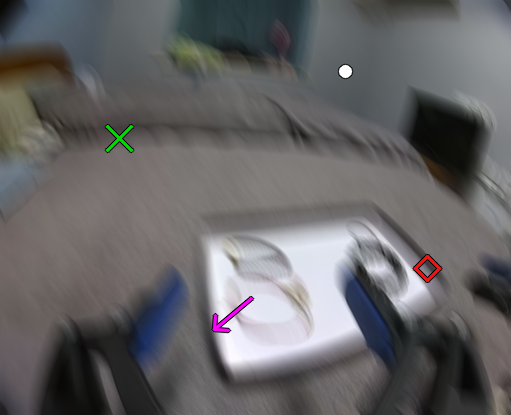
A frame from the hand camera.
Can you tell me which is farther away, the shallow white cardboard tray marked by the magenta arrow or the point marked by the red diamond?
the point marked by the red diamond

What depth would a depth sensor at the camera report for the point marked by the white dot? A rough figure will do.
202cm

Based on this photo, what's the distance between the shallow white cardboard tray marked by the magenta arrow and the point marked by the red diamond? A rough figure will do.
29cm

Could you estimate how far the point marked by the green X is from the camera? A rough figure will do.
60cm

